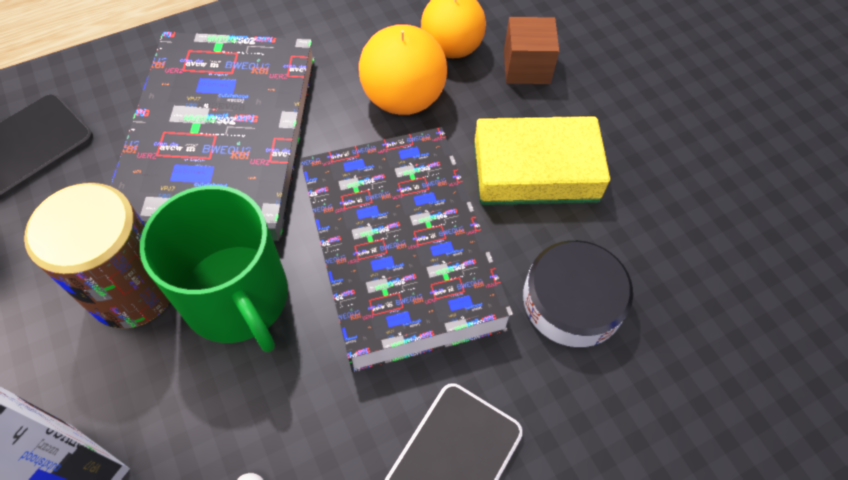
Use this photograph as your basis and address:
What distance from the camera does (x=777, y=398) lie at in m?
0.528

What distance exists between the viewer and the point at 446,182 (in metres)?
0.581

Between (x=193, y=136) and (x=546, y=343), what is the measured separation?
367 millimetres

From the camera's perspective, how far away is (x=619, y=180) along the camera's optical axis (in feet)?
2.057

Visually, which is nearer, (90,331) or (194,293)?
(194,293)

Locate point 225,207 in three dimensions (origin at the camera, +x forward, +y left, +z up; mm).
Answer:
(524, 156, 26)

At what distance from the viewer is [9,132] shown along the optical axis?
63.2 centimetres

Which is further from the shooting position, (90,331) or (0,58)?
(0,58)

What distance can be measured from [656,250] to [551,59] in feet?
0.699

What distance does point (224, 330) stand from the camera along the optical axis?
51.9 centimetres

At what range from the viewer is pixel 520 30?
0.657 meters

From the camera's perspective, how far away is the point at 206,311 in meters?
0.485

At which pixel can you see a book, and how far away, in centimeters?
[402,249], 54.8 centimeters

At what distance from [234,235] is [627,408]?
350 millimetres

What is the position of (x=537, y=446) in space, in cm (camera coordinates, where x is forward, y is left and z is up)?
(50.6, -8.6, -15.7)

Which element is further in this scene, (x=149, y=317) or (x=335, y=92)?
(x=335, y=92)

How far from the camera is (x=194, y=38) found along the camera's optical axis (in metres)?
0.672

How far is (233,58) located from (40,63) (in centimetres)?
20.8

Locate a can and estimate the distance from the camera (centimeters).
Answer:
[577, 293], 53.1 centimeters
